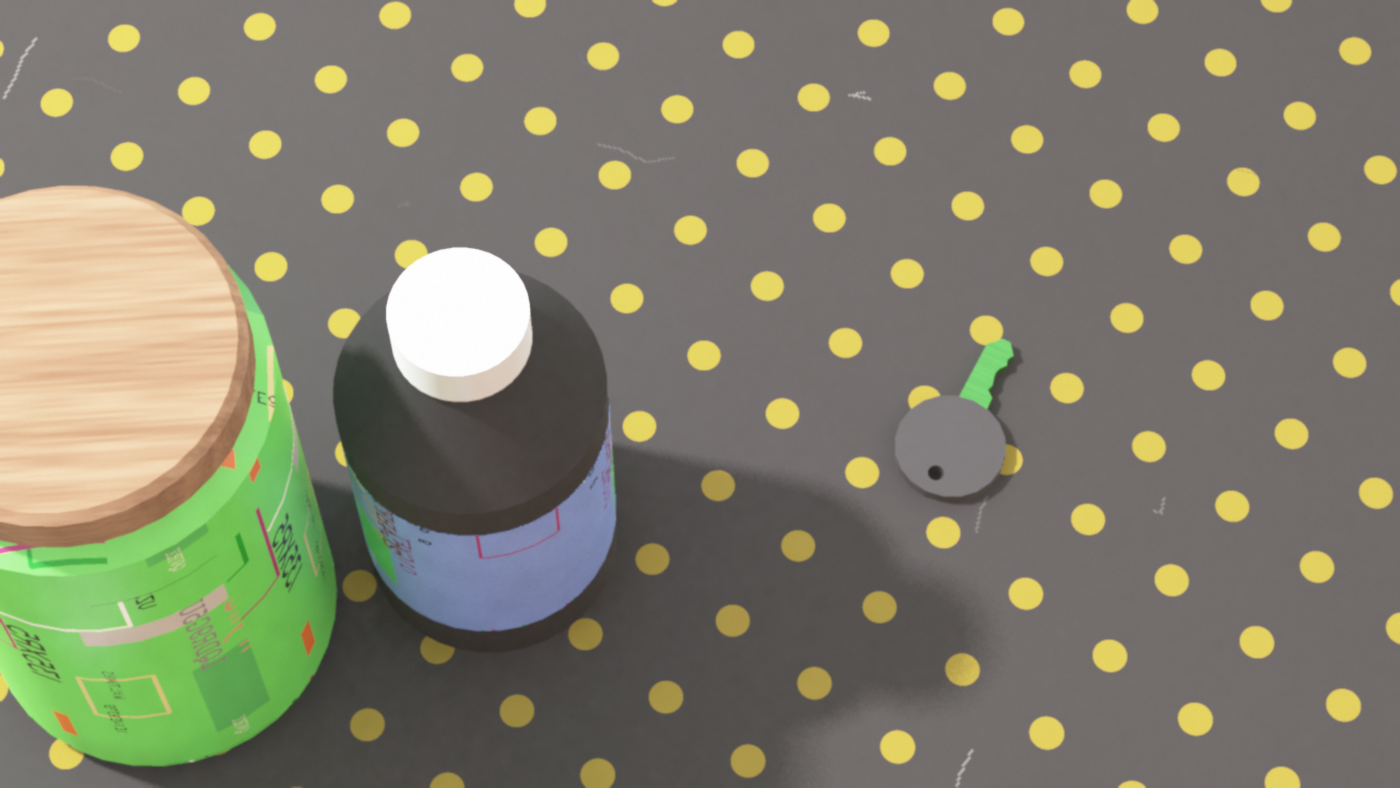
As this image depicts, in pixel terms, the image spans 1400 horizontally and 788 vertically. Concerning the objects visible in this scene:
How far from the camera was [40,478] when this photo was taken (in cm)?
64.3

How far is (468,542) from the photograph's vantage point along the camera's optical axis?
72.0 centimetres

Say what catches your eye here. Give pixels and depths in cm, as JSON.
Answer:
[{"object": "jar", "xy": [147, 487], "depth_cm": 64.3}]

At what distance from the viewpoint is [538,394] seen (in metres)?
0.699

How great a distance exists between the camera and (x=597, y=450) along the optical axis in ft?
2.366

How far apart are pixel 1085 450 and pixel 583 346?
0.502ft

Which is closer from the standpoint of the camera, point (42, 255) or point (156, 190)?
point (42, 255)

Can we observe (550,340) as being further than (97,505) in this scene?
Yes

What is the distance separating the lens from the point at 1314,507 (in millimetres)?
799

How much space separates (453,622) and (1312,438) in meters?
0.219

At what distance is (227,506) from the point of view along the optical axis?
0.665m

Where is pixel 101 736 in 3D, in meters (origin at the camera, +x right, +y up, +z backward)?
(-0.138, -0.079, -0.749)

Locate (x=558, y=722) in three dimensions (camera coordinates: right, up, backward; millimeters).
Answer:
(-34, -79, -776)

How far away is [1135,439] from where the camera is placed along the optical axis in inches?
31.77

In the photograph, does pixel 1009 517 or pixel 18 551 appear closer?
pixel 18 551

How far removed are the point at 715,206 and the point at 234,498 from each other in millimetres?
209

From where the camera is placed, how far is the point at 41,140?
84.4cm
